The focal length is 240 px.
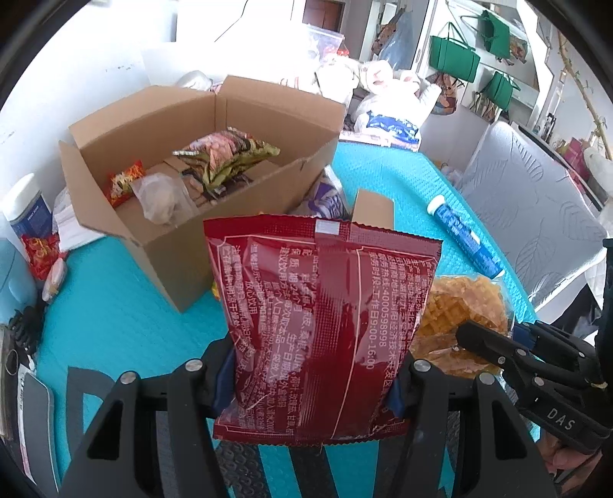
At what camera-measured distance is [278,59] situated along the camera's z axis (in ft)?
1.21

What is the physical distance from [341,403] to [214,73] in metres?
0.63

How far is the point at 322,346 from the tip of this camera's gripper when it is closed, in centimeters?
5.6

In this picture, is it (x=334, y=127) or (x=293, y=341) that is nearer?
(x=293, y=341)

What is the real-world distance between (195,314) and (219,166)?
5.61 inches

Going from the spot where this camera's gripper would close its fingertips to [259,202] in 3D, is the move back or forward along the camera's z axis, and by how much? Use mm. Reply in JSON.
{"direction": "forward", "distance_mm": 43}

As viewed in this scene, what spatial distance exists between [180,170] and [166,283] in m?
0.22

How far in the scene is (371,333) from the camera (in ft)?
0.25

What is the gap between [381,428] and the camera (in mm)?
76

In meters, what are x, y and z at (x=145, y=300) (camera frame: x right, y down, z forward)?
(-0.142, 0.038, 0.171)

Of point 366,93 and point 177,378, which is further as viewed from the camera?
point 366,93

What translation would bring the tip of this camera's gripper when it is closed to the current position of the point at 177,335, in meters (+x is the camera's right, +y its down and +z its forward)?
(-0.101, 0.026, 0.029)

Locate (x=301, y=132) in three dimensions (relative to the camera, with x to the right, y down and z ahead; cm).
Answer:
(-0.5, -15.8, 26.6)

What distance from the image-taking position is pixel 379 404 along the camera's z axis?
0.07 metres

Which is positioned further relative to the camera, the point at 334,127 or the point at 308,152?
the point at 308,152

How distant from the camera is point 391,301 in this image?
0.255 ft

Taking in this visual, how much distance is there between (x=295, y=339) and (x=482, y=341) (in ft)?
0.38

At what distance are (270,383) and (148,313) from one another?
152 mm

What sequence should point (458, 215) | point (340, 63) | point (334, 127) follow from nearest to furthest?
point (334, 127), point (458, 215), point (340, 63)

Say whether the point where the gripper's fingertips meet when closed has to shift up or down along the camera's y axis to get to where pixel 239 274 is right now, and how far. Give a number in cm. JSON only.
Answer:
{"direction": "up", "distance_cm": 2.9}

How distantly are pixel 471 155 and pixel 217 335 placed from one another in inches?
90.57

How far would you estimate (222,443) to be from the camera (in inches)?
4.56

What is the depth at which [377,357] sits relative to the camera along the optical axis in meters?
0.07

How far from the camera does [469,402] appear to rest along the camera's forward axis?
0.06 metres

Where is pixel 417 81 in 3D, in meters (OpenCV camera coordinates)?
(0.292, -0.464, 0.431)

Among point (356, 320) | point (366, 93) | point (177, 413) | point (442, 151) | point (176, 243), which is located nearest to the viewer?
point (177, 413)

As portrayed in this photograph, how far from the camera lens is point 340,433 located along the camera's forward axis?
0.07m
